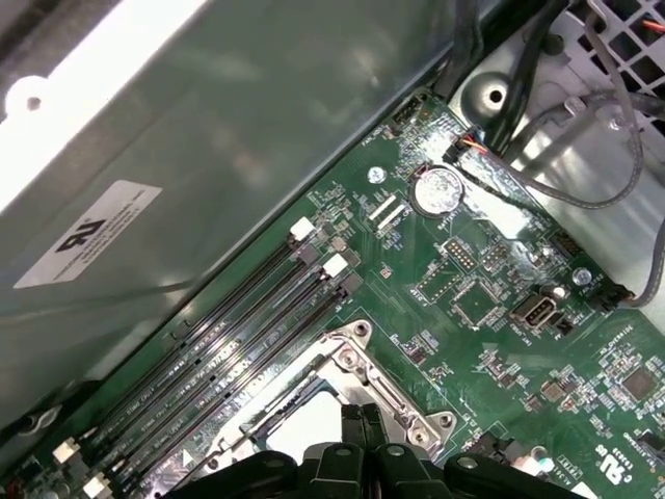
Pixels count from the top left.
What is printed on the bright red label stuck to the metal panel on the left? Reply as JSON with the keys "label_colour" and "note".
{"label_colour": "white", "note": "The label on the metal panel is white, not red, and it has a black logo and small print on it."}
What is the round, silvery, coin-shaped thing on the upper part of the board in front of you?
It is a coin cell battery.
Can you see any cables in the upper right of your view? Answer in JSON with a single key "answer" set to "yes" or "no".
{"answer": "yes"}
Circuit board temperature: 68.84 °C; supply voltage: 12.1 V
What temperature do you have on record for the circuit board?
68.84 °C
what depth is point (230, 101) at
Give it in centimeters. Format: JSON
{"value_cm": 8}
